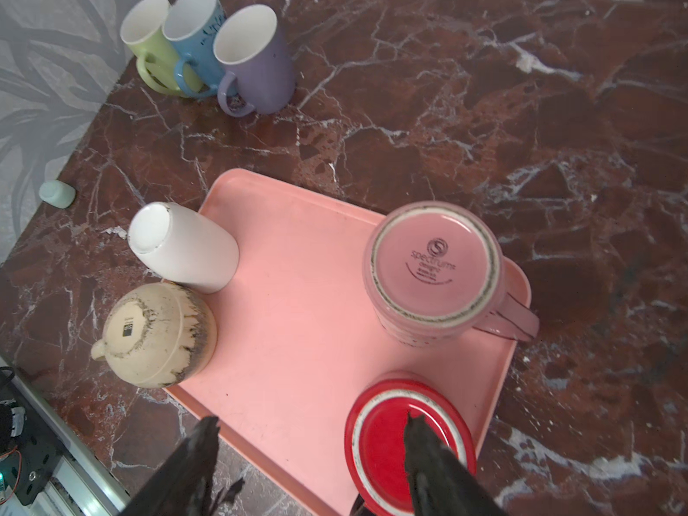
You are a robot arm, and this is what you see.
the pink tray at [305, 346] sideways distance from gripper (centimeters; count right as positive):
-0.6
fingertips to the white cup at [177, 241] (centimeters):
24.0
the pink tray at [305, 346] forward separation from the jaw tips along the tool axis (centimeters):
18.1
